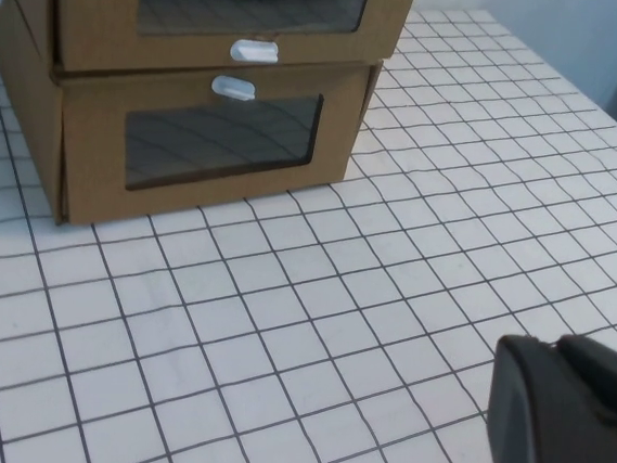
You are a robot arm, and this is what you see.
Which object, the surface at (296, 137) or the surface at (426, 25), has more distance to the camera?
=> The surface at (426, 25)
Let me know the depth of the surface at (176, 138). (Unit: inches)
=> 20.0 in
How far back from the lens is the surface at (153, 112) (inches)?
=> 18.9 in
Is the surface at (500, 94) in front of the surface at (585, 441), as seen from the camera? Reply YES or NO.
=> NO
Estimate how far from the lens the surface at (478, 153) is. (Unit: inches)
=> 28.8 in
Work out how far the surface at (153, 112) is from the surface at (426, 25). (Unit: inches)
=> 21.8 in
Roughly how far is the surface at (296, 137) from the surface at (500, 94) in the actual scene (inches)?
=> 14.7 in
